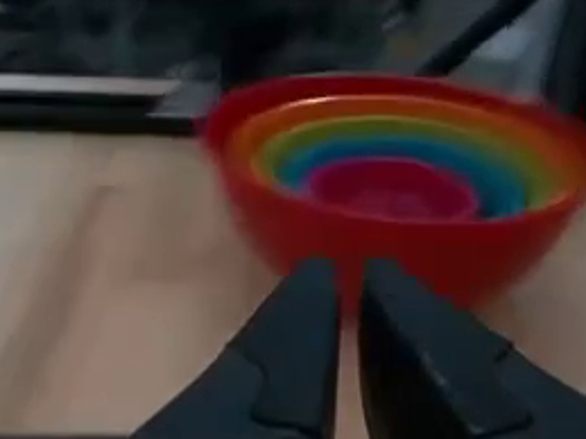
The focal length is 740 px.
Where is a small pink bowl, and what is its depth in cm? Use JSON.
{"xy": [388, 188], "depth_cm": 54.1}
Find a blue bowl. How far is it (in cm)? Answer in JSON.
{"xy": [503, 193], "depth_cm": 50.8}
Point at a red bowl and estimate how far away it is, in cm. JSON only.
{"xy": [467, 259], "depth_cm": 38.7}
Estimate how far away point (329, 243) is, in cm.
39.4
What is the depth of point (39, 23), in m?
3.532
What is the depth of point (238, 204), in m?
0.433
